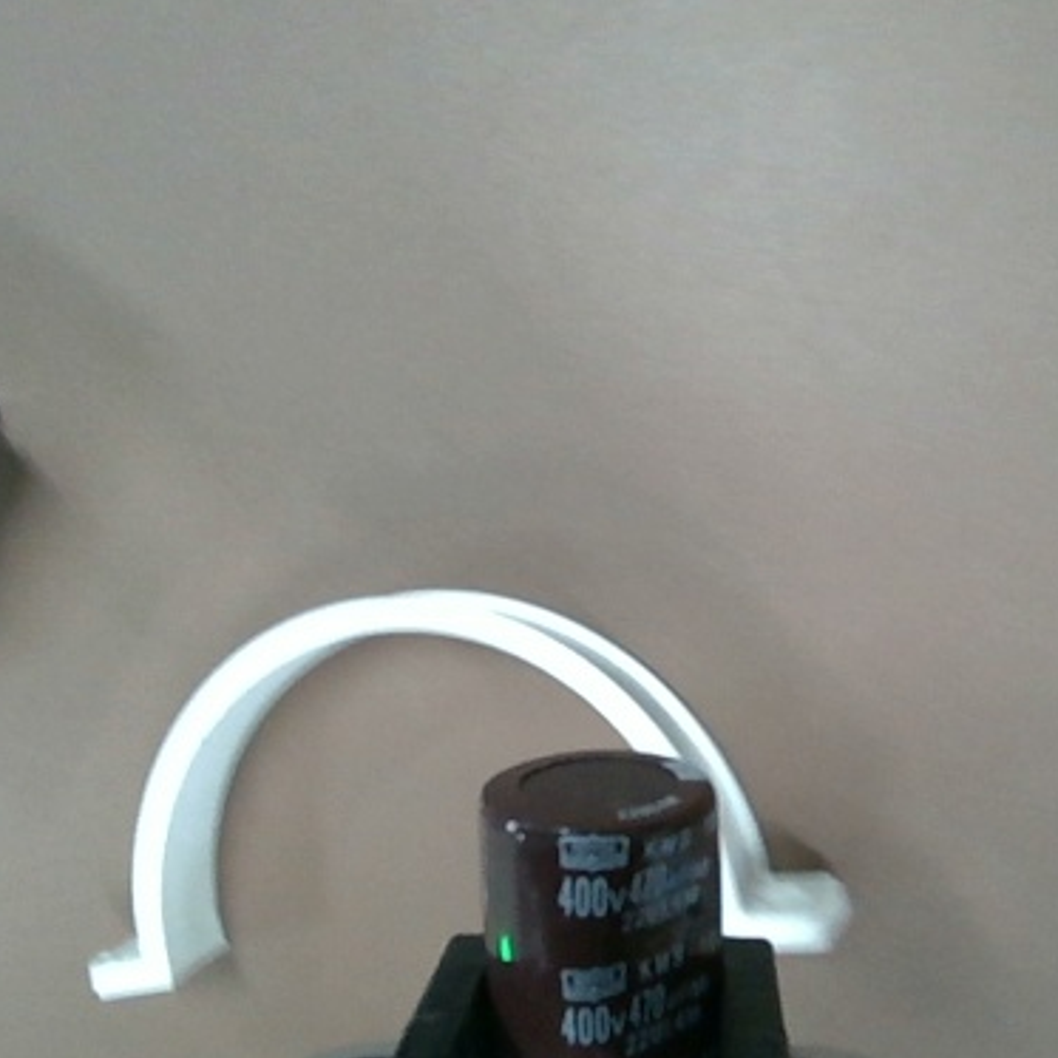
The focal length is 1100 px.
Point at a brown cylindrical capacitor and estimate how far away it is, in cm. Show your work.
Pixel: (599, 838)
Edges: (497, 1014), (719, 1014)
Size in the image = 719 − 497 = 222 px
Real size ≈ 2.8 cm
Distance = focal length × real size / size in the image = 1100 × 2.8 / 222 = 13.9 cm
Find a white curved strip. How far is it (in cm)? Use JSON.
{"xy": [795, 909], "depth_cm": 24.5}
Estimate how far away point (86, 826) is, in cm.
31.4
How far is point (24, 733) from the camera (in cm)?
31.6
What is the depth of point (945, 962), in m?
0.259
